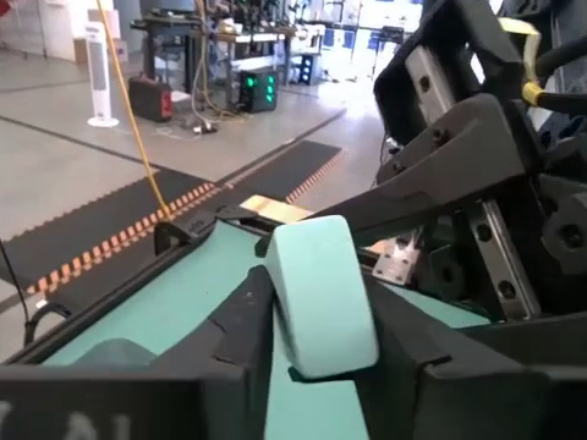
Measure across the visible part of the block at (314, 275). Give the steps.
Actual size ≈ 3.3 cm
Edges: (301, 220), (339, 374)
Size in the image = √((339 - 301)² + (374 - 220)²) = 159 px
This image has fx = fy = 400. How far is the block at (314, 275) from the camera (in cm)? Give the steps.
Depth = focal length · actual size / size in the image = 400 · 3.3 / 159 = 8.3 cm
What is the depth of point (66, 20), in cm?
501.1
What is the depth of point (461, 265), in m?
0.155
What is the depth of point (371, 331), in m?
0.079
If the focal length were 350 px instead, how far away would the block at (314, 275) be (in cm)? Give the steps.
Depth = focal length · actual size / size in the image = 350 · 3.3 / 159 = 7.3 cm
